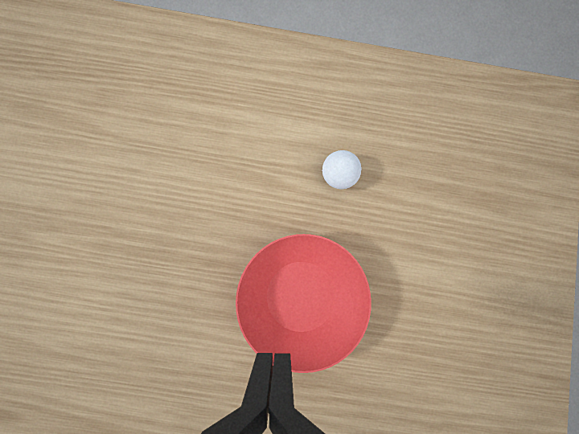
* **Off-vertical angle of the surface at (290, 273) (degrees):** 90
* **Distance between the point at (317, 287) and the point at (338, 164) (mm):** 127
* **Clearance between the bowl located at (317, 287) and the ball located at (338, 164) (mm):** 57
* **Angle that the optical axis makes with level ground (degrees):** 84
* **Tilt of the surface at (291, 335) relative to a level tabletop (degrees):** 44
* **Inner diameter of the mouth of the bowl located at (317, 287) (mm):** 122
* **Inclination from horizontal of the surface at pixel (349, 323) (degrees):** 51
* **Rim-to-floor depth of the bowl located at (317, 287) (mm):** 34
